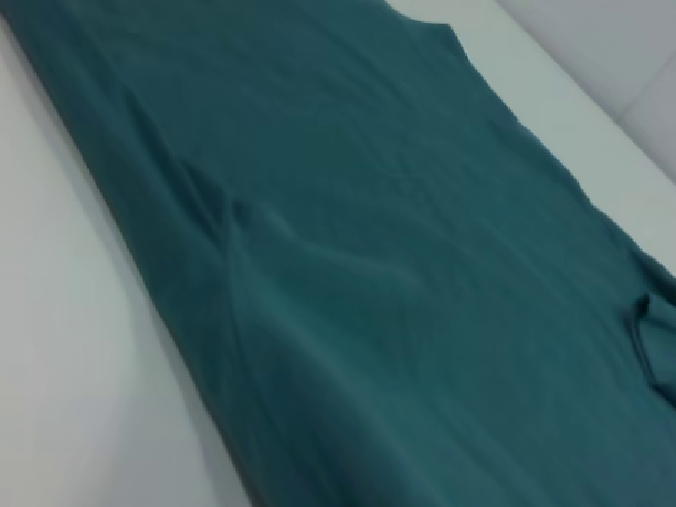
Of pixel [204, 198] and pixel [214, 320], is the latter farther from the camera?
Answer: No.
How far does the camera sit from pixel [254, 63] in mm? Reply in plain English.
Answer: I'd say 551 mm.
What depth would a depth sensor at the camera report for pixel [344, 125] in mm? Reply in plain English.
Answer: Looks like 563 mm.
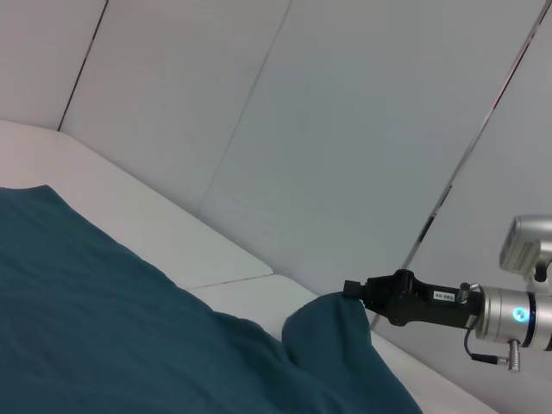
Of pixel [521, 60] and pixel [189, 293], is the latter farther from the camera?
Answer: No.
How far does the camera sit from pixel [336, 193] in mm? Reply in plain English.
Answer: I'd say 894 mm.
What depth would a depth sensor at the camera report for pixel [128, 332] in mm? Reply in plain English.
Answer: Looks like 509 mm.
